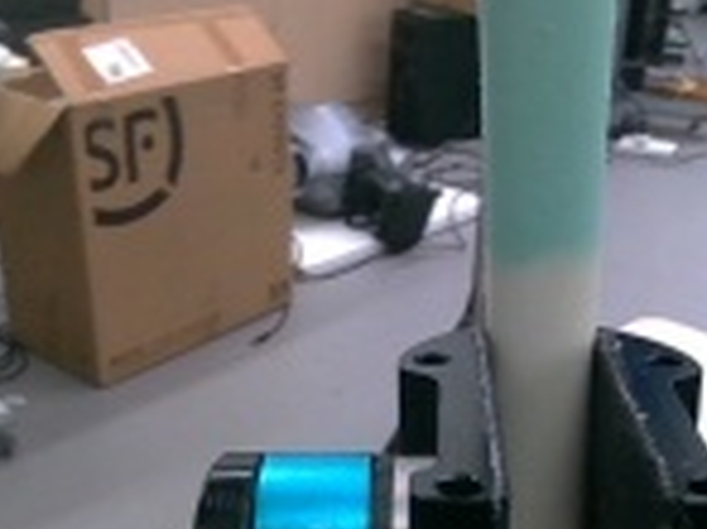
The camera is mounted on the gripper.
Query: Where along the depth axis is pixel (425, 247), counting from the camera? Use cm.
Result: 270.4 cm
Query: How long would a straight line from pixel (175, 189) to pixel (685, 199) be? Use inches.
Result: 68.6 in
